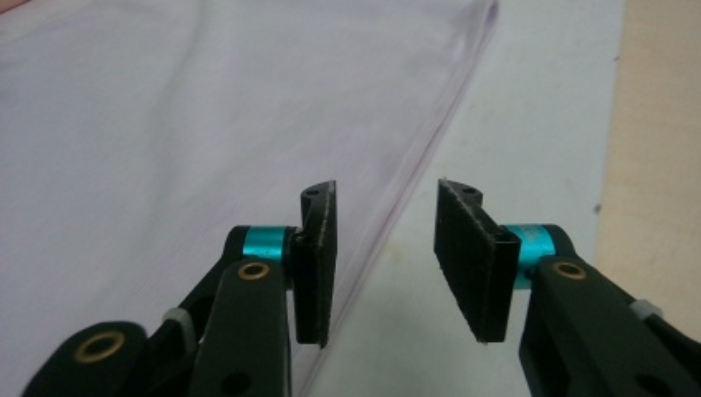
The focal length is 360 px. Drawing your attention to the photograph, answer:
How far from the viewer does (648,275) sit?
137 millimetres

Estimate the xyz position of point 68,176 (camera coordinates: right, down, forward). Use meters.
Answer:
(-0.156, -0.012, 0.198)

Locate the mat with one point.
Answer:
(538, 106)

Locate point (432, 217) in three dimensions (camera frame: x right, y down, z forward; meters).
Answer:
(0.036, 0.009, 0.159)

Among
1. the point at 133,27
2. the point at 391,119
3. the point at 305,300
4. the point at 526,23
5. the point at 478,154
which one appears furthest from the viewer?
the point at 133,27

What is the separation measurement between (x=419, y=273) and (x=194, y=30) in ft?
0.909

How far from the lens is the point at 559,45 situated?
0.774 feet

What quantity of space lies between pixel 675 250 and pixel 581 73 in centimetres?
12.0

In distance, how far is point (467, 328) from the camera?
0.128 meters

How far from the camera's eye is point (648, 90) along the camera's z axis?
0.204m

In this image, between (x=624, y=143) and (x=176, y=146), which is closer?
(x=624, y=143)

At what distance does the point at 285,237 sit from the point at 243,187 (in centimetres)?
10.7

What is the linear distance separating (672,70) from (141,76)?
0.346 metres

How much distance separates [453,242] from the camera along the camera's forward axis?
0.090m

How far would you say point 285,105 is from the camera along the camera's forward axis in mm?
220

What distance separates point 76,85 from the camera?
0.850ft

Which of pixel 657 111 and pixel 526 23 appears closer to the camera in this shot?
pixel 657 111

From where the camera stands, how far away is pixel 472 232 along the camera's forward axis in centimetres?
8.0
